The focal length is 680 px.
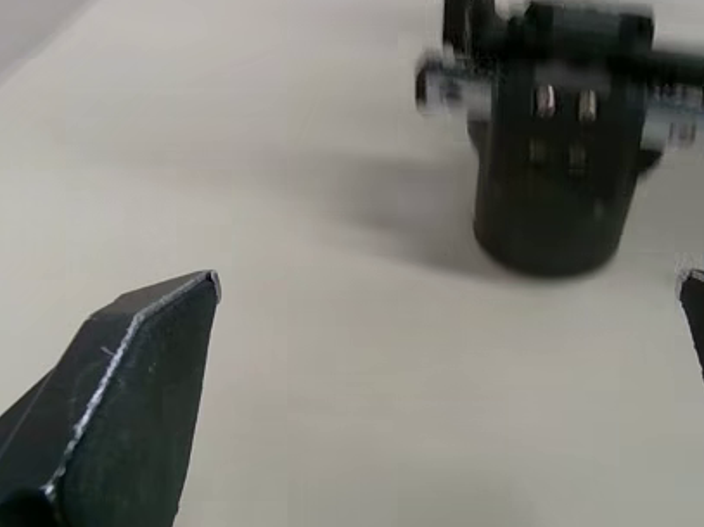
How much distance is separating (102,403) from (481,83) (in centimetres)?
14.3

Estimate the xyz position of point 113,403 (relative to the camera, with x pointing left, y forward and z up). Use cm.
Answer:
(2.3, 6.8, -1.3)

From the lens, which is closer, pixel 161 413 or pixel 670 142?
pixel 161 413

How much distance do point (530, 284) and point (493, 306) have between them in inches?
0.58

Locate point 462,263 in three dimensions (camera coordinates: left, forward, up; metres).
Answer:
(-0.034, 0.209, 0.000)

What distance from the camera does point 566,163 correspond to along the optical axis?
6.82 inches

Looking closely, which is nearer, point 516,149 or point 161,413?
point 161,413

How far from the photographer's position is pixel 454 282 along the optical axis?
0.670 feet

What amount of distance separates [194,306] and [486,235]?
0.132 meters

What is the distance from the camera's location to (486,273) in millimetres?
206

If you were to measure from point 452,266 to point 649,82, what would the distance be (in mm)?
76

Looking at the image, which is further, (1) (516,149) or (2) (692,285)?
(1) (516,149)

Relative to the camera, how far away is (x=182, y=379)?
87 mm

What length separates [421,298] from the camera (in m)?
0.200

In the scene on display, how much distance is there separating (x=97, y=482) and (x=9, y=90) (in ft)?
0.899

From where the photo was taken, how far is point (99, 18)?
337mm

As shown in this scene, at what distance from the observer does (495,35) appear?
181 millimetres

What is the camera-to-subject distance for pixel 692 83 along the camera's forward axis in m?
0.169

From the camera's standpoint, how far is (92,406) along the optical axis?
6.5 cm

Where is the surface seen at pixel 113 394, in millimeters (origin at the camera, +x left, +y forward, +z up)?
(23, 68, -13)

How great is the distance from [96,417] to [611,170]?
14.7cm
